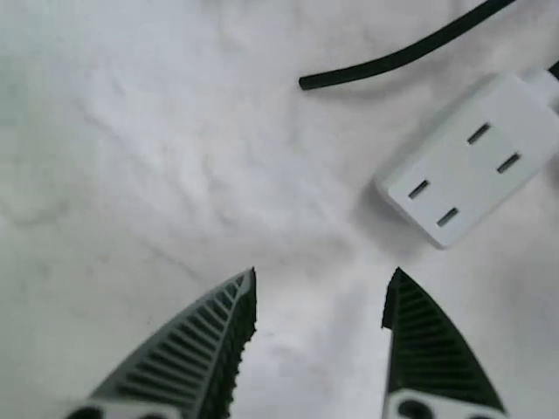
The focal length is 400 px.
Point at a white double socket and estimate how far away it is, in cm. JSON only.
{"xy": [472, 170], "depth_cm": 12.1}
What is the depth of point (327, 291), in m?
0.141
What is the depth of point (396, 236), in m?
0.134
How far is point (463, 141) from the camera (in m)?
0.120
